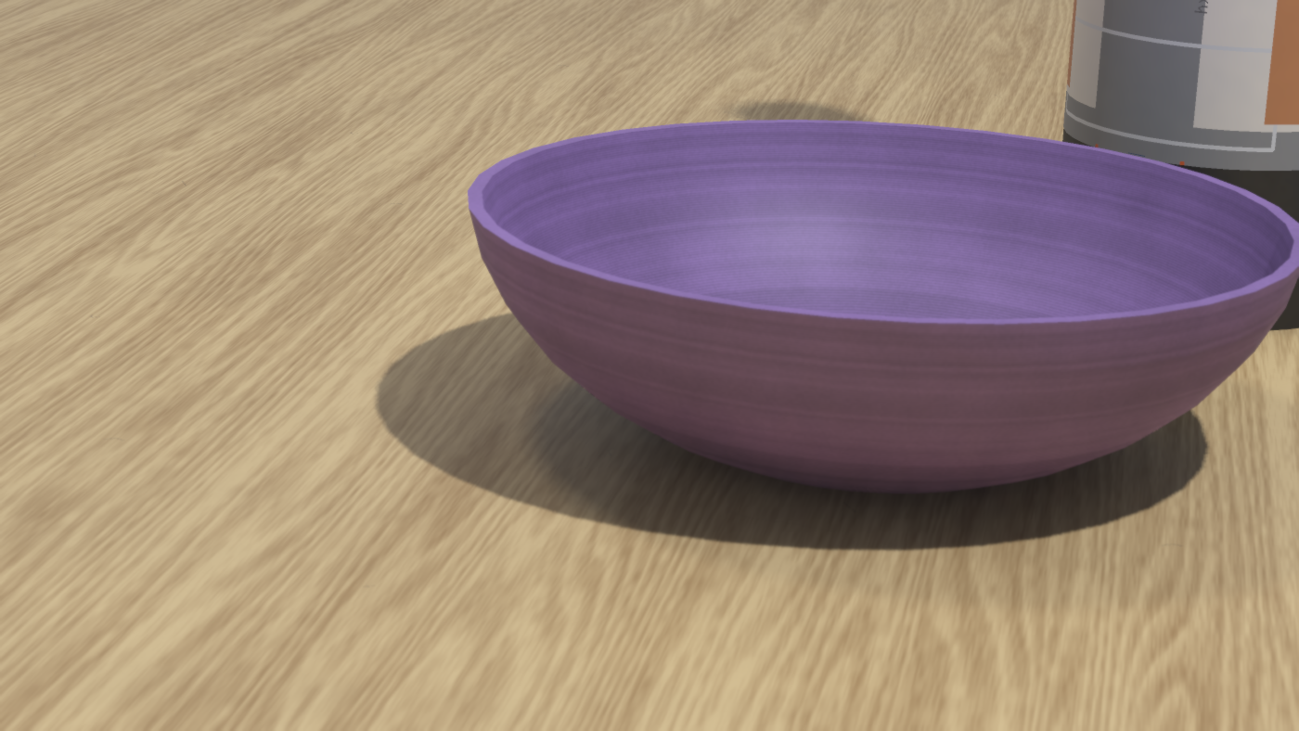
### Can you see whether the spot at (636, 63) or the bowl located at (882, 257) is farther from the camera?
The spot at (636, 63)

### For the log: distance between the bowl located at (882, 257) and the spot at (1000, 474) in mm?
About 126 mm

### Is the spot at (57, 655) more in the foreground than the spot at (1289, 75)?
Yes

### What's the length of the vector from the spot at (985, 269) to the spot at (57, 655) in mm?
About 263 mm

### Report the depth value at the spot at (1000, 474). Report lengths in mm.
About 538 mm

### Please tell me the depth of the spot at (1022, 309) as seen from the camera. Report lengths in mm.
About 638 mm

### In terms of distance from the camera, does the spot at (985, 269) exceed the spot at (972, 446)?
Yes

